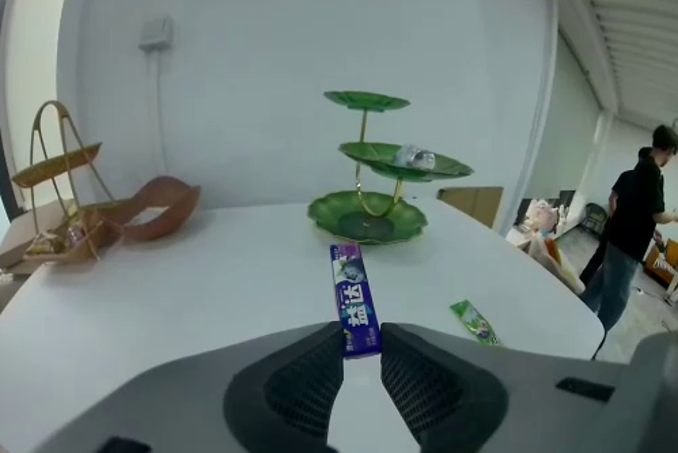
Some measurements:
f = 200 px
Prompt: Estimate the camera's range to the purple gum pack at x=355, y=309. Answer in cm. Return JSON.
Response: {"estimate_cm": 11.7}

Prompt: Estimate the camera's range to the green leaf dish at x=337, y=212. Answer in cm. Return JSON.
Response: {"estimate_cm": 47.2}

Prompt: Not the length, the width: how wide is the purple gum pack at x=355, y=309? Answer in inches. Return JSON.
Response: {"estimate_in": 0.8}

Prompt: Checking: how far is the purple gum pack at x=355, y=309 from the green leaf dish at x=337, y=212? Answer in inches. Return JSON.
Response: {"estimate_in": 14.4}

